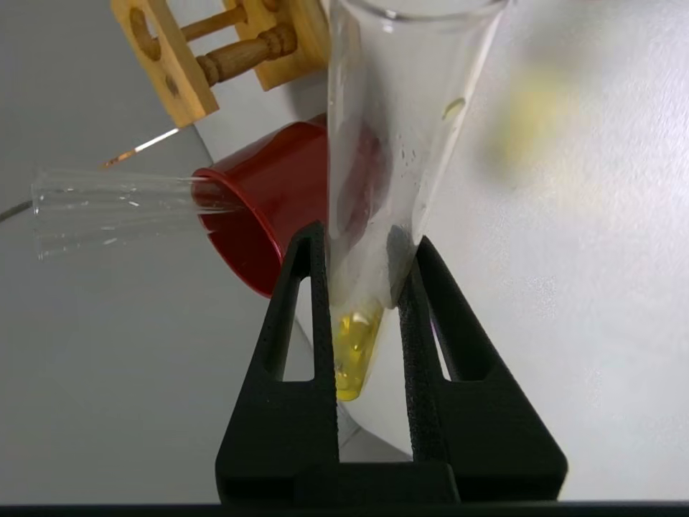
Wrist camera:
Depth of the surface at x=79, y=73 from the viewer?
0.354m
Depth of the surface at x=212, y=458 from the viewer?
0.468m
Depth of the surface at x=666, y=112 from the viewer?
0.161m
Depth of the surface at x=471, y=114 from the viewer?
0.213m
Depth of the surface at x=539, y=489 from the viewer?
0.067m
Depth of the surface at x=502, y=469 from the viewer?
0.067m
